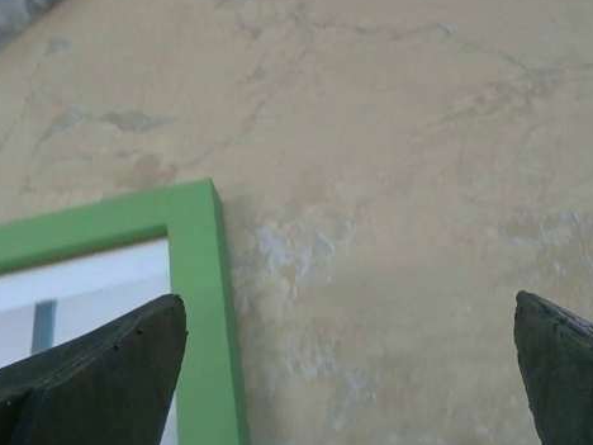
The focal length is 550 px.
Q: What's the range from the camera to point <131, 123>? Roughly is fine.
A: Approximately 30 cm
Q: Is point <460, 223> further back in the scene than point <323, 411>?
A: Yes
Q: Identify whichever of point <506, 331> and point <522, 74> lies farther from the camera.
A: Point <522, 74>
